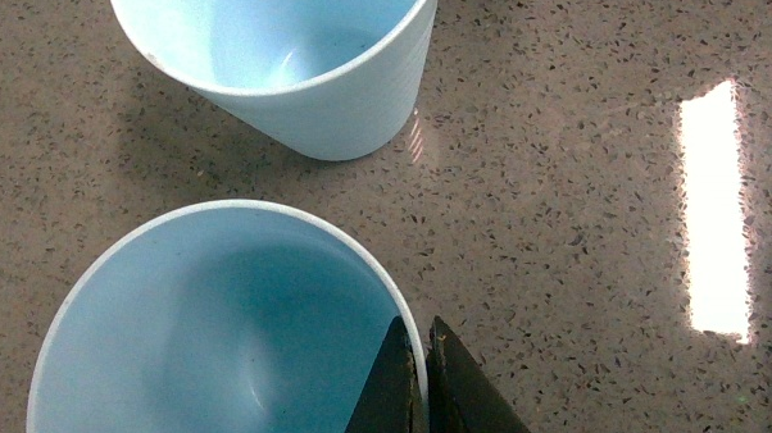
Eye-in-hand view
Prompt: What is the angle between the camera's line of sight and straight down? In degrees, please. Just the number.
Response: 12

